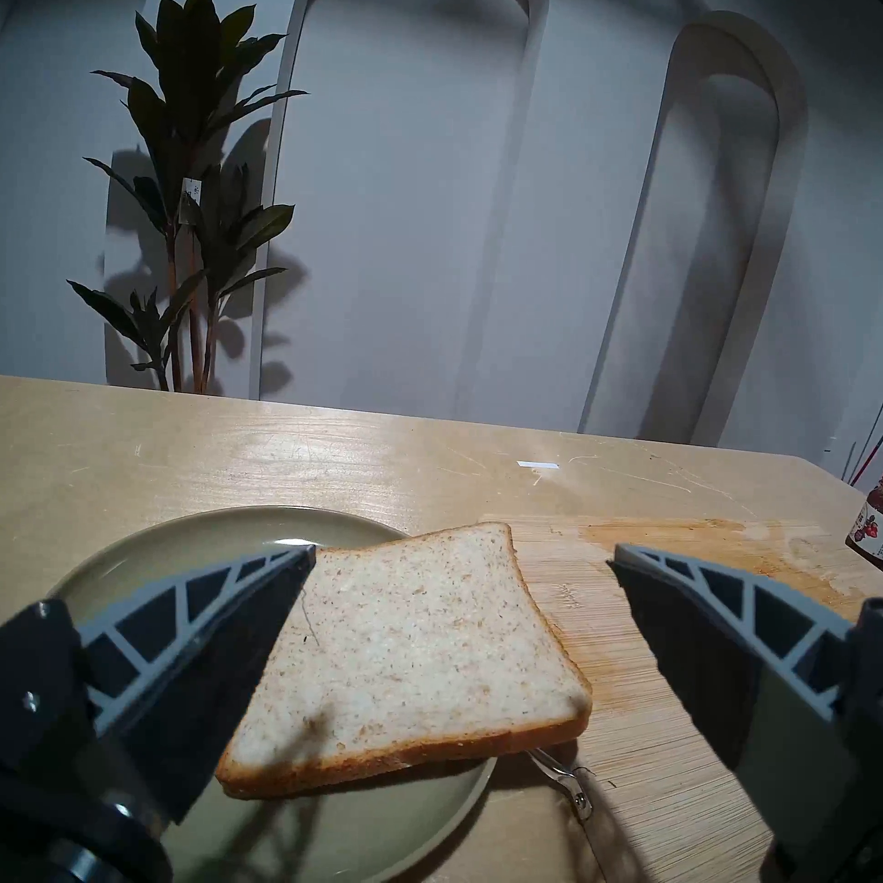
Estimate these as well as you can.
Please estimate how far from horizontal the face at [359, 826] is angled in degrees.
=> 9
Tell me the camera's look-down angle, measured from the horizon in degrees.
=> 23
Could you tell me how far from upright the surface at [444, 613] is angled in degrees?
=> 75
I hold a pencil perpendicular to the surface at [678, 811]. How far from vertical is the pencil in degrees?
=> 1
